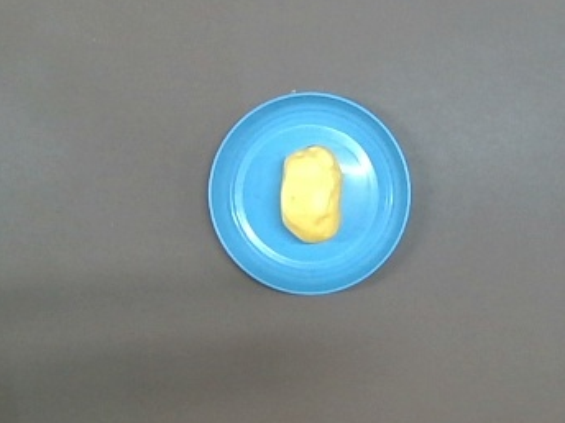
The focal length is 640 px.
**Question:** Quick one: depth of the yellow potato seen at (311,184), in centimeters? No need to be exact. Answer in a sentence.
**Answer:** Relative to the camera, the yellow potato seen at (311,184) sits at a depth of 59 centimeters.

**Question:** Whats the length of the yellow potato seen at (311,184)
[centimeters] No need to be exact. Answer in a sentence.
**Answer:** End to end, the yellow potato seen at (311,184) spans about 9 centimeters.

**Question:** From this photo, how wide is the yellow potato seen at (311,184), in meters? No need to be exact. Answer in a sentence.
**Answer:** Side to side, the width of the yellow potato seen at (311,184) is about 0.05 meters.

